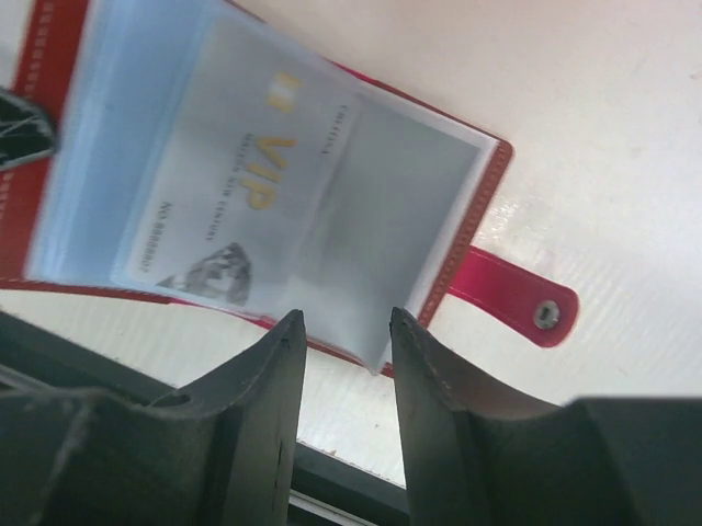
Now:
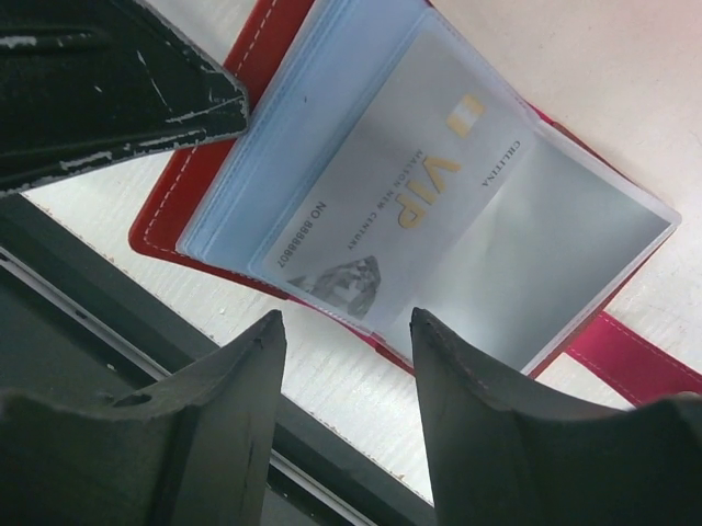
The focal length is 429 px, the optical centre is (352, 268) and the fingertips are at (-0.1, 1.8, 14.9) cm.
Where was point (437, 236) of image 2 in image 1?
[294, 211]
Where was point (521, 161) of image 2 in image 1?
[352, 123]
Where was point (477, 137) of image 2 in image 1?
[302, 110]
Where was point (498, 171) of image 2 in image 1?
[334, 137]
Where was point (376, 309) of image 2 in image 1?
[257, 293]
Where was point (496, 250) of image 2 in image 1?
[353, 214]
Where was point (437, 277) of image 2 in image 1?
[306, 254]
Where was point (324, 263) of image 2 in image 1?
[188, 259]
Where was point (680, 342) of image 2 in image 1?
[552, 264]
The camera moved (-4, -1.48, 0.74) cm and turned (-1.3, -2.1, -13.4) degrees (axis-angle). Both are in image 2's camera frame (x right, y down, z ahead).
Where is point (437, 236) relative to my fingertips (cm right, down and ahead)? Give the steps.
Same point in image 1: (294, 211)
Lens distortion: small
With the camera's turn undone = (294, 211) rotated by (1.3, 2.1, 13.4) degrees = (326, 191)
Shift in x = 326 − 437 = -111 px
Pixels from centre = 326 − 352 = -26 px
Depth = (focal length × move right − pixels from centre × move ahead) / shift = (429 × (-4) − (-26) × 0.74) / (-111) = (-1716 − (-19.24)) / (-111) = -1696.76 / (-111) = 15.3 cm
Right of the camera = (x − centre x) × depth / focal length = (437 − 352) × 15.3 / 429 = 3.0 cm
Down from the camera = (y − centre y) × depth / focal length = (236 − 268) × 15.3 / 429 = -1.1 cm
Offset = (right, down, depth) − fingertips = (3.0, -1.1, 15.3) − (-0.1, 1.8, 14.9) = (3.1, -2.9, 0.4) cm
Between the fingers? no
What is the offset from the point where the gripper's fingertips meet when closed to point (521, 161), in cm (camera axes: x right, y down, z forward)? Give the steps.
Same point in image 1: (352, 123)
Lens distortion: small
With the camera's turn undone = (352, 123) rotated by (1.3, 2.1, 13.4) degrees = (403, 118)
Shift in x = 403 − 521 = -118 px
Pixels from centre = 403 − 352 = 51 px
Depth = (focal length × move right − pixels from centre × move ahead) / shift = (429 × (-4) − 51 × 0.74) / (-118) = (-1716 − 37.74) / (-118) = -1753.74 / (-118) = 14.9 cm
Right of the camera = (x − centre x) × depth / focal length = (521 − 352) × 14.9 / 429 = 5.9 cm
Down from the camera = (y − centre y) × depth / focal length = (161 − 268) × 14.9 / 429 = -3.7 cm
Offset = (right, down, depth) − fingertips = (5.9, -3.7, 14.9) − (-0.1, 1.8, 14.9) = (6.0, -5.5, 0.0) cm
Between the fingers? no
